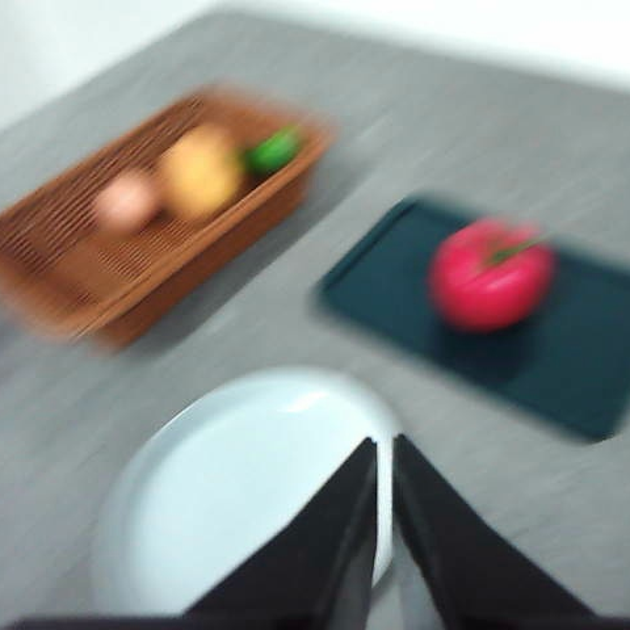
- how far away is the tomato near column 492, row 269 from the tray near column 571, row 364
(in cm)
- around 9.2 centimetres
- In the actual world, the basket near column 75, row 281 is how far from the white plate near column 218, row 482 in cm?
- around 25.8 centimetres
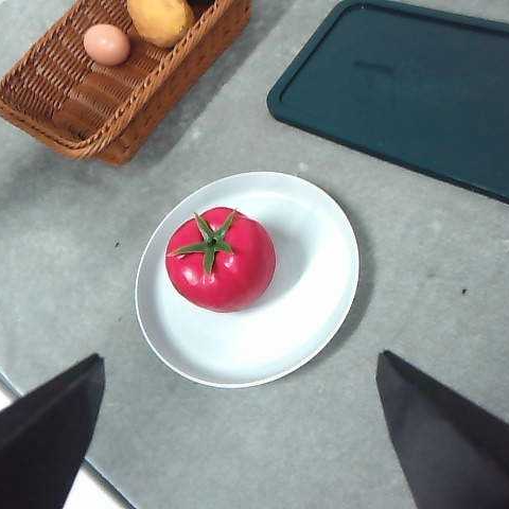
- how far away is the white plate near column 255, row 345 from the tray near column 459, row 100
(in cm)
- around 26.3 centimetres
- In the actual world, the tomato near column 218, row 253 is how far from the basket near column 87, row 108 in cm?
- around 30.9 centimetres
